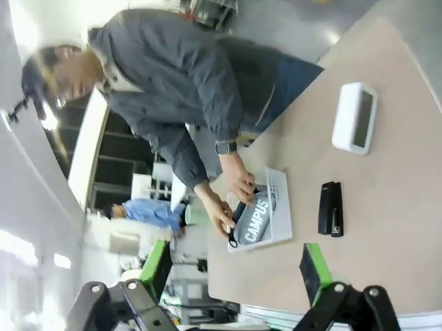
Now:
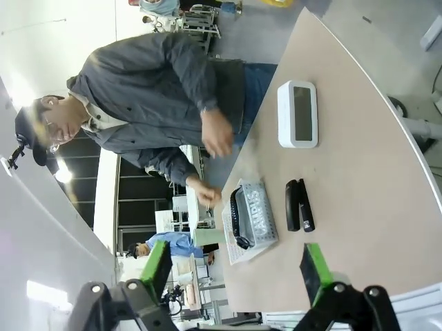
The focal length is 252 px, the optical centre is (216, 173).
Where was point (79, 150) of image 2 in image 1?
hidden
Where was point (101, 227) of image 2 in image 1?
[76, 181]
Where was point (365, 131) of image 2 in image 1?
[427, 156]
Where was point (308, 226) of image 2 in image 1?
[337, 231]
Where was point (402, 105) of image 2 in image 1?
hidden
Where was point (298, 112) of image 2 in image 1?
[361, 115]
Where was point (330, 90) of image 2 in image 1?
[395, 104]
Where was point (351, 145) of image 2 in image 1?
[406, 164]
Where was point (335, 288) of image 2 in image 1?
on the gripper
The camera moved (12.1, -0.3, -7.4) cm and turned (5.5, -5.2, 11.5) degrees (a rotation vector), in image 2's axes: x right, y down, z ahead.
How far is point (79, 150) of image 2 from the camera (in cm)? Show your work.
Same point in image 1: hidden, so can't triangulate
Depth by eye ≈ 501.2 cm
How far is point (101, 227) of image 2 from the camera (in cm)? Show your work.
Same point in image 1: (76, 181)
Lens distortion: too large to triangulate
Depth by eye ≈ 482.9 cm
